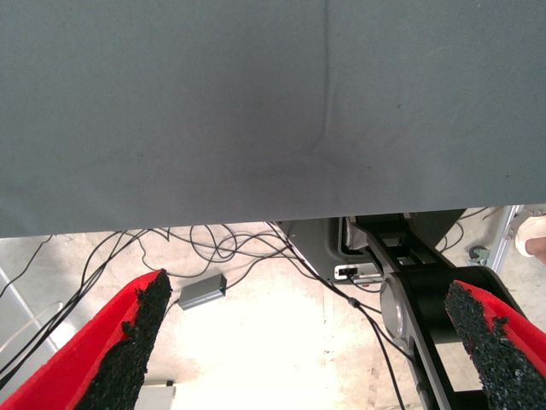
Input: Check the length of the small grey box located at (207, 289). Reply in plain English.
Output: Judging from the image, the small grey box located at (207, 289) is about 22 centimetres long.
Input: What's the depth of the small grey box located at (207, 289) in this frame? Reply in plain English.
Output: The camera is separated from the small grey box located at (207, 289) by 140 centimetres.
Input: Give your best guess for how wide the small grey box located at (207, 289) is. Reply in plain English.
Output: Width-wise, the small grey box located at (207, 289) comes in at 10 centimetres.
